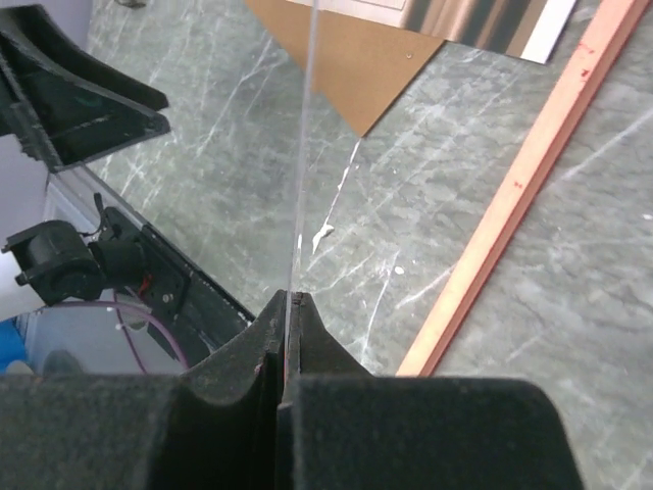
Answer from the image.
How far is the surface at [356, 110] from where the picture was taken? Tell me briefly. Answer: It's about 15.0 inches away.
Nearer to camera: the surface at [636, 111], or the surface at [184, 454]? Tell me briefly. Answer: The surface at [184, 454] is the nearer one.
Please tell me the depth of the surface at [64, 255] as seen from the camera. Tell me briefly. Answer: 18.3 inches.
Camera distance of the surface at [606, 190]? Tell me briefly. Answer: The surface at [606, 190] sits about 11.3 inches away.
